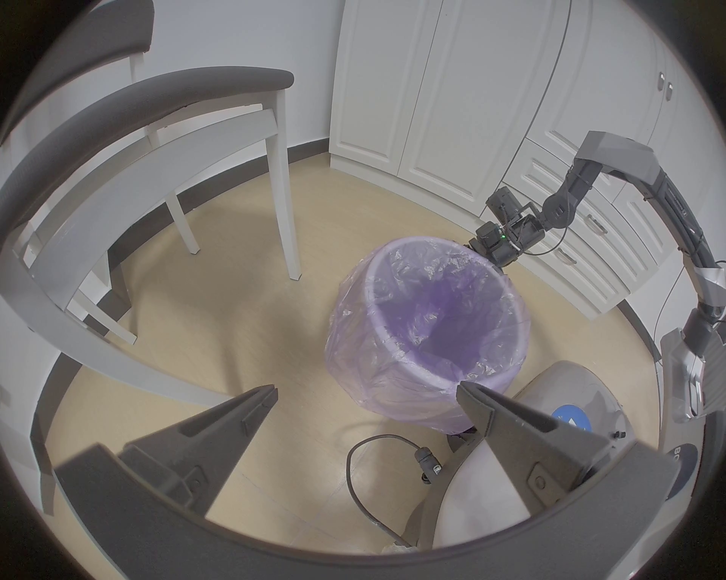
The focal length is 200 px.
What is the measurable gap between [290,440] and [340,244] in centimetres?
52.3

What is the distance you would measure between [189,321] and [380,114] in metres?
0.968

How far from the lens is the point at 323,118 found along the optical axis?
89.8 centimetres

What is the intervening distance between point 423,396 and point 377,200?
80.2 centimetres

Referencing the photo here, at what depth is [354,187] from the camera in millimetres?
841

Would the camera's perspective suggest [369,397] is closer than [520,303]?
Yes

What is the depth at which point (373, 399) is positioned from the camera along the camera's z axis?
0.210 metres

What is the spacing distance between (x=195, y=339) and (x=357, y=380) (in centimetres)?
40.8

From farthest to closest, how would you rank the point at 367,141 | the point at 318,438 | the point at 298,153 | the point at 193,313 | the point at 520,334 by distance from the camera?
the point at 298,153, the point at 367,141, the point at 193,313, the point at 318,438, the point at 520,334

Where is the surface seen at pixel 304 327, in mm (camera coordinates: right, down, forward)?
(-129, 80, 429)

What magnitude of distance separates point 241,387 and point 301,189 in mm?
784

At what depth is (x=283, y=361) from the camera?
0.378m

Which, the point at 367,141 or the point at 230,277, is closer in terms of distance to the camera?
the point at 230,277

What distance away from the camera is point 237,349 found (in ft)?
1.221

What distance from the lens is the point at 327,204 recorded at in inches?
28.74

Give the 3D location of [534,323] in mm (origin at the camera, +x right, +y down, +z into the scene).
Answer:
(598, 110, 541)

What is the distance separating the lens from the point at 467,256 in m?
0.290

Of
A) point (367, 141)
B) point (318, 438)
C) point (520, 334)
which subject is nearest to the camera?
point (520, 334)

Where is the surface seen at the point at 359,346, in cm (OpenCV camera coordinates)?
(-0.2, 5.7, 20.4)

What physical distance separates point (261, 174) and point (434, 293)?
0.999 m

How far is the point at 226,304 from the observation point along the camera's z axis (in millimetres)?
426

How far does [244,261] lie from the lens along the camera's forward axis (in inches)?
20.00
